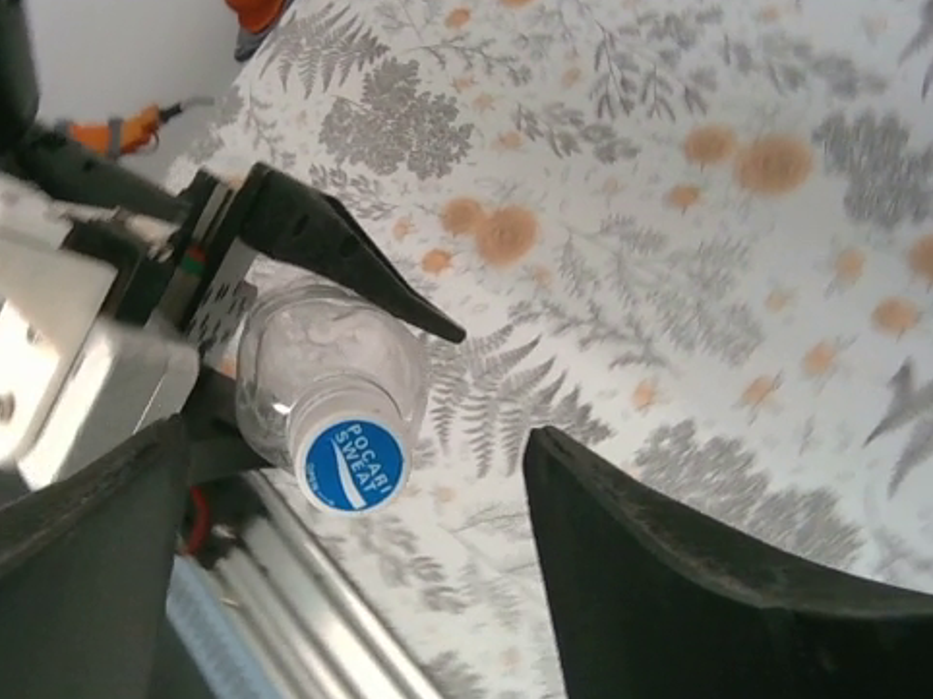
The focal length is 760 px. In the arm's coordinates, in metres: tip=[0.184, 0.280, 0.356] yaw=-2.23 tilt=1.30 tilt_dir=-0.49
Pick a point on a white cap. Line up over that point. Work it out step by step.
White cap: pixel (349, 450)
Going straight down, the gripper lands at: (679, 577)
Offset right in the image ≈ -0.022 m
Offset up in the image ≈ 0.007 m
Image right, in the arm's axes = (cos(yaw), sin(yaw)) = (cos(-2.23), sin(-2.23)) = (-0.612, -0.790)
Image up, in the arm's axes = (-sin(yaw), cos(yaw)) = (0.790, -0.612)
Move = offset right × image right + offset up × image up = -0.022 × (-0.612, -0.790) + 0.007 × (0.790, -0.612) = (0.019, 0.013) m
Goal = tip + move = (0.184, 0.280) + (0.019, 0.013) = (0.203, 0.293) m
Length of the move = √(0.019² + 0.013²) = 0.023 m
Lined up before the move (within 0.02 m)? 0.023 ≥ 0.02, so no
